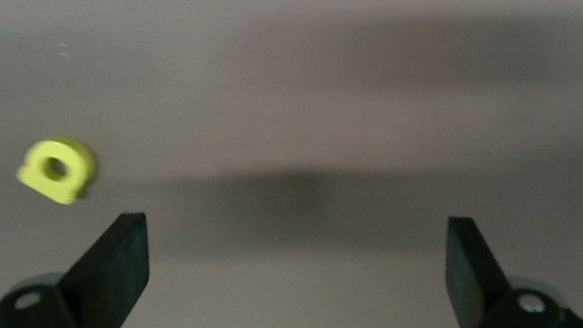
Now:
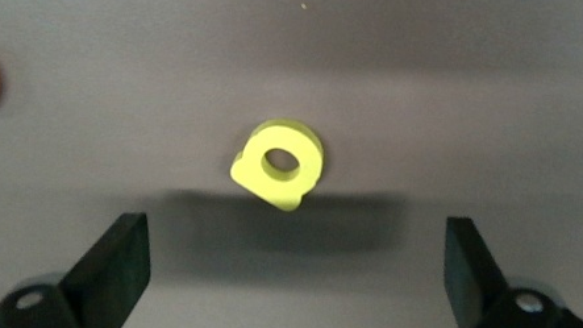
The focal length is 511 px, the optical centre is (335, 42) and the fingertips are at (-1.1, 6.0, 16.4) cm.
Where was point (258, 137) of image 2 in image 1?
[36, 150]
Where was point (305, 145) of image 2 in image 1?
[72, 154]
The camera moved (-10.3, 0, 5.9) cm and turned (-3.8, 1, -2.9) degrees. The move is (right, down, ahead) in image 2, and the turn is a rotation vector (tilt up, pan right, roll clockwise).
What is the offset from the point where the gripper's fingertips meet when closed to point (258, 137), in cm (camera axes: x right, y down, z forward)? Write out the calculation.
Same point in image 1: (36, 150)
Lens distortion: small
Without the rotation = (36, 150) rotated by (3.8, -1, 2.9) degrees = (23, 101)
Shift in x = 23 - 258 = -235 px
Pixels from centre = 23 - 335 = -312 px
Depth = (focal length · move right - pixels from centre · move ahead) / shift = (511 · (-10.3) - (-312) · 5.9) / (-235) = (-5263.3 - (-1840.8)) / (-235) = -3422.5 / (-235) = 14.6 cm
Right of the camera = (x - centre x) · depth / focal length = (258 - 335) · 14.6 / 511 = -2.2 cm
Down from the camera = (y - centre y) · depth / focal length = (137 - 42) · 14.6 / 511 = 2.7 cm
From the fingertips = (right, down, depth) - fingertips = (-2.2, 2.7, 14.6) - (-1.1, 6.0, 16.4) = (-1.1, -3.3, -1.8) cm
Would the fingertips close on that exact spot? no
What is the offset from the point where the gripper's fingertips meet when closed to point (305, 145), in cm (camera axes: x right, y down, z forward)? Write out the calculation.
Same point in image 1: (72, 154)
Lens distortion: small
Without the rotation = (72, 154) rotated by (3.8, -1, 2.9) degrees = (59, 106)
Shift in x = 59 - 305 = -246 px
Pixels from centre = 59 - 335 = -276 px
Depth = (focal length · move right - pixels from centre · move ahead) / shift = (511 · (-10.3) - (-276) · 5.9) / (-246) = (-5263.3 - (-1628.4)) / (-246) = -3634.9 / (-246) = 14.8 cm
Right of the camera = (x - centre x) · depth / focal length = (305 - 335) · 14.8 / 511 = -0.9 cm
Down from the camera = (y - centre y) · depth / focal length = (145 - 42) · 14.8 / 511 = 3.0 cm
From the fingertips = (right, down, depth) - fingertips = (-0.9, 3.0, 14.8) - (-1.1, 6.0, 16.4) = (0.2, -3.0, -1.6) cm
Would the fingertips close on that exact spot? no
